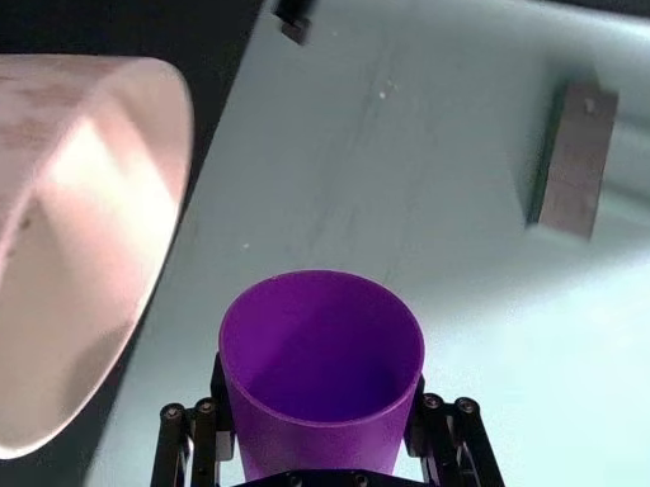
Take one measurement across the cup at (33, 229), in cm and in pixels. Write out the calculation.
True size: about 12.2 cm
Edges: (33, 56), (33, 450)
Size in the image = 450 - 56 = 394 px
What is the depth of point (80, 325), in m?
0.212
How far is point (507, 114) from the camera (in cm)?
87.1
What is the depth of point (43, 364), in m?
0.192
